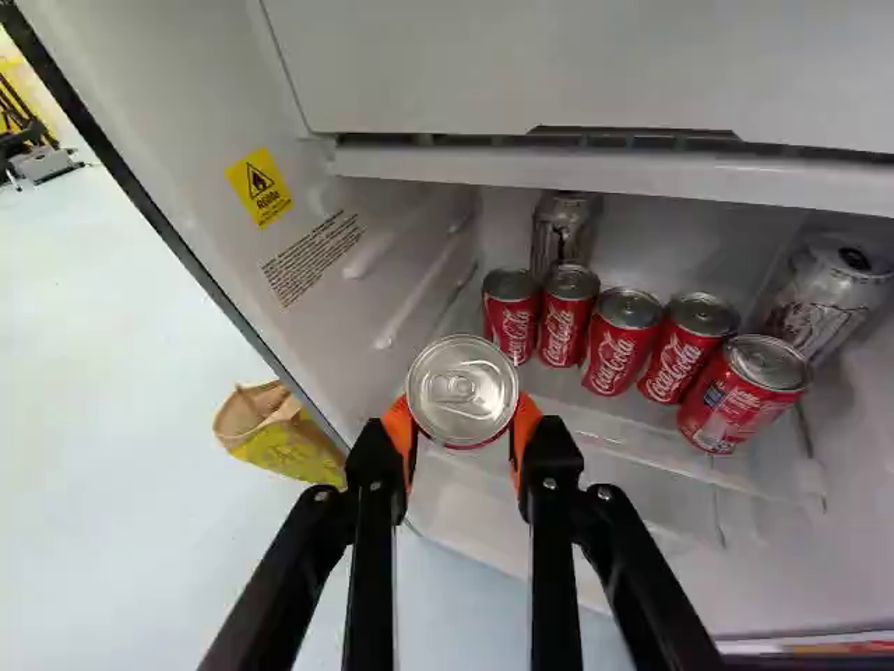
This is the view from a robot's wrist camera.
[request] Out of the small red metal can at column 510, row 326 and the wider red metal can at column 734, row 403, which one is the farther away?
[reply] small red metal can
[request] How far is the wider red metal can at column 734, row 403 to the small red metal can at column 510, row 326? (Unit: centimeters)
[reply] 18.8
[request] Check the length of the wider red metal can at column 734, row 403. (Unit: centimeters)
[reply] 11.1
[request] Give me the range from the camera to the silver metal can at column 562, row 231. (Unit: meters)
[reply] 0.339
